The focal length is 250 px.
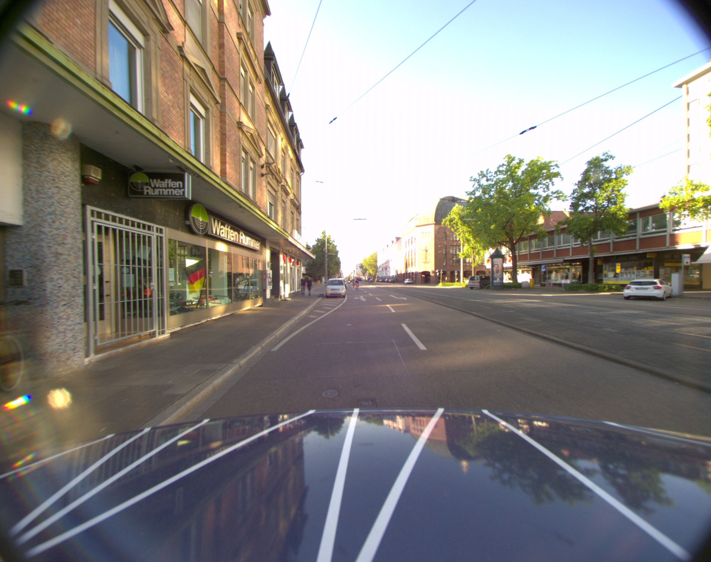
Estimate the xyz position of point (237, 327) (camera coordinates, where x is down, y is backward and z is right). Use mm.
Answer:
(1444, -8275, -3939)

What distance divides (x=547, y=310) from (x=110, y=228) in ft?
47.5

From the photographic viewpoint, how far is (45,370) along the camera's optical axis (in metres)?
3.58

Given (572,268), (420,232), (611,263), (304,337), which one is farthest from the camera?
(420,232)

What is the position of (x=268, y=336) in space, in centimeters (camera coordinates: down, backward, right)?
(150, -710, -251)

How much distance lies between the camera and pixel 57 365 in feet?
12.1

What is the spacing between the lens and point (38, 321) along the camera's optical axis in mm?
3531

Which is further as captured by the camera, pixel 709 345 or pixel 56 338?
pixel 709 345

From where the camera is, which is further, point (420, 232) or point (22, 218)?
point (420, 232)

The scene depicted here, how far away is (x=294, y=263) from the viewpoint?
2179cm

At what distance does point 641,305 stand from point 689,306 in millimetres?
2460

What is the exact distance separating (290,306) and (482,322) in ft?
33.6

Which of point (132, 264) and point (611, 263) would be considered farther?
point (611, 263)

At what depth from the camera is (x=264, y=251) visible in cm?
1350

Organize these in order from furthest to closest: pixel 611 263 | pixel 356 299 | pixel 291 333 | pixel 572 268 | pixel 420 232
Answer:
pixel 420 232, pixel 572 268, pixel 611 263, pixel 356 299, pixel 291 333

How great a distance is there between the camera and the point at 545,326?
24.3 feet

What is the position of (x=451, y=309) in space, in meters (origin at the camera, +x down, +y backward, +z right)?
(1.20, -11.88, 4.48)

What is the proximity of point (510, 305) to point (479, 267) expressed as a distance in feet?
198

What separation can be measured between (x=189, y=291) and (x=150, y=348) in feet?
10.5

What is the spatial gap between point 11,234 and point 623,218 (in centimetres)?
3518

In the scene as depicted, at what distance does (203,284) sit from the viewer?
29.9 feet

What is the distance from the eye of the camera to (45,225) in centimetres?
354

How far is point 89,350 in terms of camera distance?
167 inches
